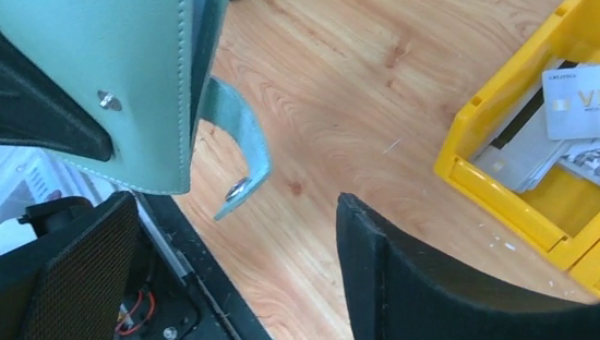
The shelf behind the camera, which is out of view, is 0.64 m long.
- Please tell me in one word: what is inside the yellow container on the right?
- Cards
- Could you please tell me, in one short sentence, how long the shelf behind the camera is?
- The shelf is 0.64 m long.
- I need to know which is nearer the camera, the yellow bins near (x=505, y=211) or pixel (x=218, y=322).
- the yellow bins near (x=505, y=211)
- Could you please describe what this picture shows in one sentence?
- A black gripper is over a wood-grain surface, with a stitched pale teal item with a snap strap at the upper left and a yellow bin holding cards at the right.
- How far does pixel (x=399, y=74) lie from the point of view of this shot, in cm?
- 47.6 cm
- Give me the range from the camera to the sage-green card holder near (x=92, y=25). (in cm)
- 12.1 cm
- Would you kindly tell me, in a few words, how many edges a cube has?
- Twelve edges
